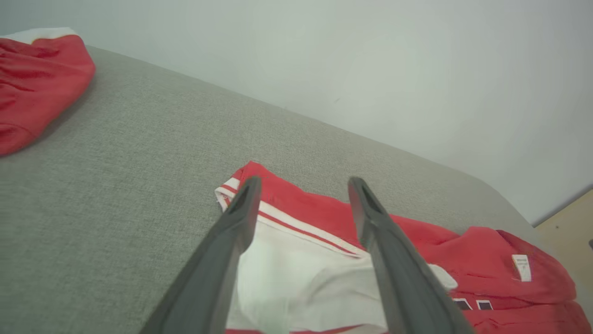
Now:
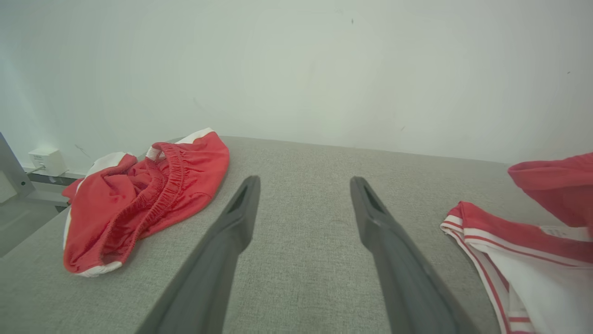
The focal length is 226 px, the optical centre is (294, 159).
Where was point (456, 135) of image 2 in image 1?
[381, 120]
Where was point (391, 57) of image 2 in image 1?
[343, 15]
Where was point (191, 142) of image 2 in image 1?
[27, 41]
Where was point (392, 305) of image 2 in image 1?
on the gripper
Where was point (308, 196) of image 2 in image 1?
[202, 157]
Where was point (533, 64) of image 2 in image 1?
[464, 69]
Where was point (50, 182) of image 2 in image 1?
out of view
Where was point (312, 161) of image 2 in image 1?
[224, 112]
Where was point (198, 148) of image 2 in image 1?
[39, 54]
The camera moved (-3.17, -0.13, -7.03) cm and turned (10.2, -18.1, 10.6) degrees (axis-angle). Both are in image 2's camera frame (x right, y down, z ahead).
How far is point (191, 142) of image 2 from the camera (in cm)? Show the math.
In image 1: (27, 41)
Lens distortion: too large to triangulate
Depth by eye ~ 36.7 cm
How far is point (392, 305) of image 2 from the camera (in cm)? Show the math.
In image 1: it moves with the camera, so can't triangulate
Depth by eye ~ 6.4 cm
